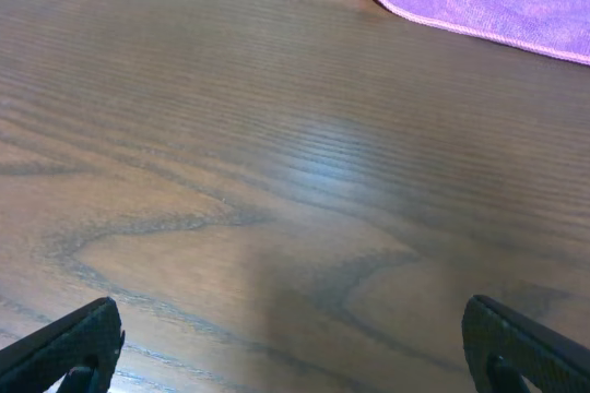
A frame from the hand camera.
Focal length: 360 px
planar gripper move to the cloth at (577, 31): right: 207 millimetres; up: 74 millimetres
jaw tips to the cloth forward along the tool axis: 208 millimetres
